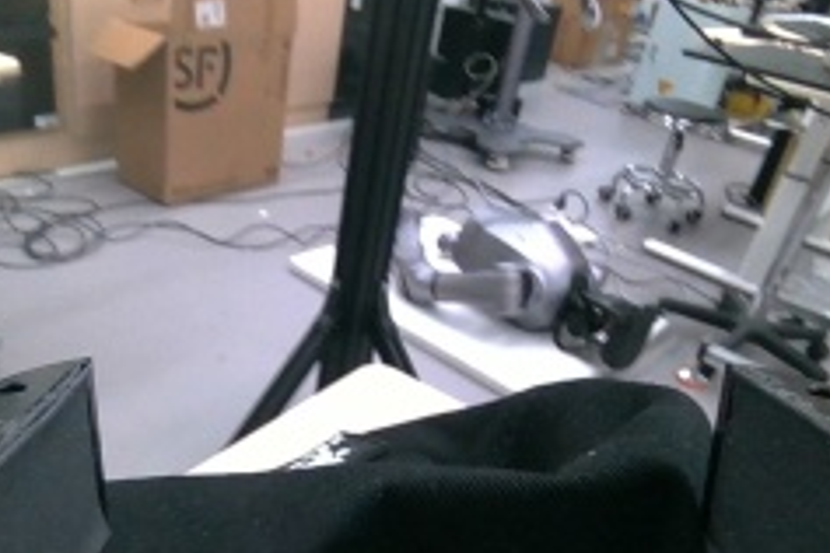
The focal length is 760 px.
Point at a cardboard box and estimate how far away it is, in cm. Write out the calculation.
Pixel: (201, 89)
Edge pixels: (117, 92), (285, 92)
Span in pixels = 285 - 117 = 168 px
Physical span ≈ 55.2 cm
Depth = focal length * physical span / span in pixels = 760 * 55.2 / 168 = 249.7 cm
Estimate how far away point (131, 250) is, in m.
2.152
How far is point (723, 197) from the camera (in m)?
3.254
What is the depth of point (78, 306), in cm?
186.1
